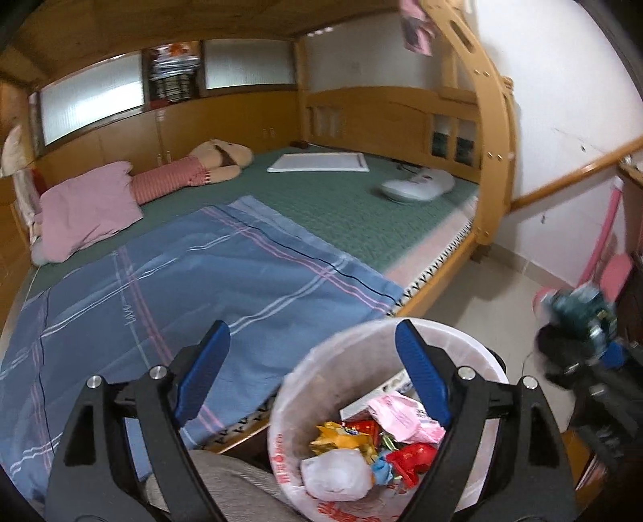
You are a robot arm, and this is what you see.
I need to know which of the surface at [423, 282] and the surface at [468, 247] is farther from the camera. Reply in plain English. The surface at [468, 247], it's more distant.
camera to the surface at [294, 362] distance pls
Reply in plain English. Close to 32.8 cm.
does the surface at [199, 76] sit further than 65 cm away from the lens
(Y/N) Y
